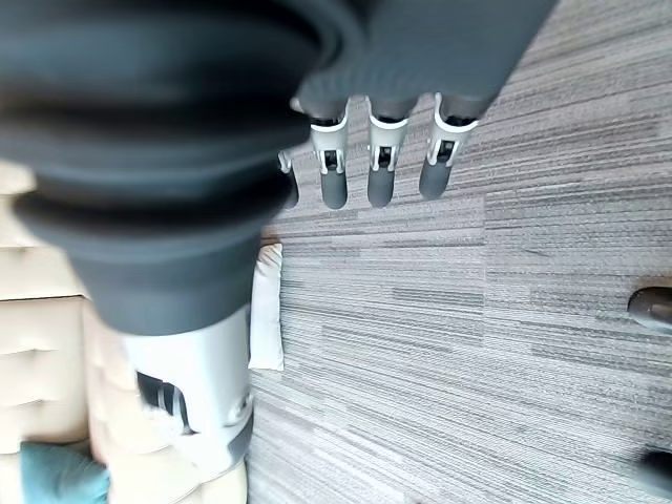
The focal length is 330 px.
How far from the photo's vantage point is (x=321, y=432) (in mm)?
985

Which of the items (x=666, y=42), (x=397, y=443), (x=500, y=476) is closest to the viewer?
(x=666, y=42)

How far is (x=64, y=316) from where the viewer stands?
4.165ft

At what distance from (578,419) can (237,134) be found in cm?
74.6

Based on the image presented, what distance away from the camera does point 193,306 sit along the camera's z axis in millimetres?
69

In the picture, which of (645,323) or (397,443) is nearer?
(645,323)

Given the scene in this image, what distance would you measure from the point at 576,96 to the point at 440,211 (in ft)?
0.914

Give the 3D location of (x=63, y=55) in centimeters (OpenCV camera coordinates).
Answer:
(-3.2, -2.7, 4.2)

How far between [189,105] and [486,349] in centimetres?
73.0

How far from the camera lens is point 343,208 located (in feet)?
2.838

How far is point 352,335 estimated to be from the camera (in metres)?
0.883

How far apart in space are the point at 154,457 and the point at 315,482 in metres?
0.479

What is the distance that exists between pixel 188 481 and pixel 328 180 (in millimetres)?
1201

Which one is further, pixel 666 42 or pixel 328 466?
pixel 328 466

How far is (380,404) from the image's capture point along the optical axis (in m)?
0.842

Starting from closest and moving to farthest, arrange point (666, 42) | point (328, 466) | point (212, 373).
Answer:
point (212, 373), point (666, 42), point (328, 466)

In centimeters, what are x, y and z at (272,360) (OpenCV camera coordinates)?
(-15.1, 28.8, 104.6)

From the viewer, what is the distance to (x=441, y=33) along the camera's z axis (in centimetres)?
6.2

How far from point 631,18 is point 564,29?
0.088 meters

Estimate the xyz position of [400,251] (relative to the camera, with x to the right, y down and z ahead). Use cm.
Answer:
(18.5, -4.0, 77.1)

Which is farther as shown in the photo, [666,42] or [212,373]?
[666,42]

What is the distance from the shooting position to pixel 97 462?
1165 millimetres

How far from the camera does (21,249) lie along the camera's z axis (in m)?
1.213
